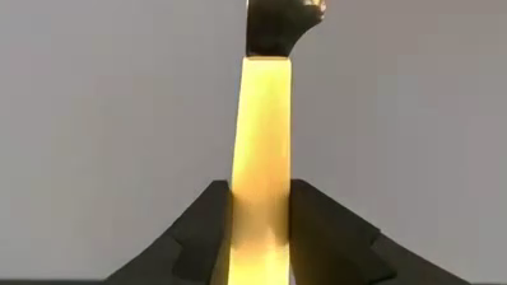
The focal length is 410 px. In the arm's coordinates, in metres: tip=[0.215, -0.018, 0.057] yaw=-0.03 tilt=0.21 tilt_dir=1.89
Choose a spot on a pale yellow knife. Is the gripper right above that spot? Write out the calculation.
Pale yellow knife: at (261, 167)
Going straight down, the gripper lands at: (255, 197)
Offset right in the picture ≈ 0.001 m
Offset up in the picture ≈ 0.011 m
Picture right, in the arm's axes = (cos(yaw), sin(yaw)) = (cos(-0.03), sin(-0.03)) = (1.000, -0.030)
Picture up, in the arm's axes = (-sin(yaw), cos(yaw)) = (0.030, 1.000)
Move = offset right × picture right + offset up × picture up = 0.001 × (1.000, -0.030) + 0.011 × (0.030, 1.000) = (0.001, 0.011) m
Goal = tip + move = (0.215, -0.018) + (0.001, 0.011) = (0.216, -0.007) m
Length of the move = √(0.001² + 0.011²) = 0.011 m
Lined up (within 0.02 m)? 0.011 < 0.02, so yes
